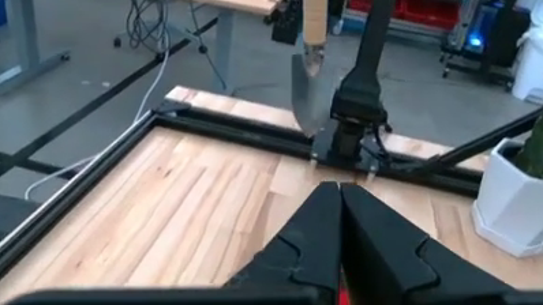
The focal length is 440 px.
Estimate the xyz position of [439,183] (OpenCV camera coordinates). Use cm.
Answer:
(30.8, 5.6, 79.1)

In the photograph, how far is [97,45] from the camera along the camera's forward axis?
3429mm

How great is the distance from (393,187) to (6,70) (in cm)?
288.7

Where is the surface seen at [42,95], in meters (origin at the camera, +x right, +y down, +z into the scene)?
(-1.346, -0.338, 2.679)

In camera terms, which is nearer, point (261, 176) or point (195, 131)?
point (261, 176)

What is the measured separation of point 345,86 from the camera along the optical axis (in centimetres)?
75.4

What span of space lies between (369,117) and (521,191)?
0.868 feet

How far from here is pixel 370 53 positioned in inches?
28.91

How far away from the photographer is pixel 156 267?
571 mm

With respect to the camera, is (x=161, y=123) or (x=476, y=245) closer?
(x=476, y=245)

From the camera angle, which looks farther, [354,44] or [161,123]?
[354,44]

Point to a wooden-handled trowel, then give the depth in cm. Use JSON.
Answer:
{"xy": [311, 10], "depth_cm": 30.4}

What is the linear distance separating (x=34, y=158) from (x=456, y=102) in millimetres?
2913

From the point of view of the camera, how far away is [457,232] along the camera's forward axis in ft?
2.29

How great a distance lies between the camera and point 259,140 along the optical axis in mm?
838

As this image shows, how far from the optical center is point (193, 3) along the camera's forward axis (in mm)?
2050

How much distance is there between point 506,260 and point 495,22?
12.147 ft

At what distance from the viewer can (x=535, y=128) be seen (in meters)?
0.61
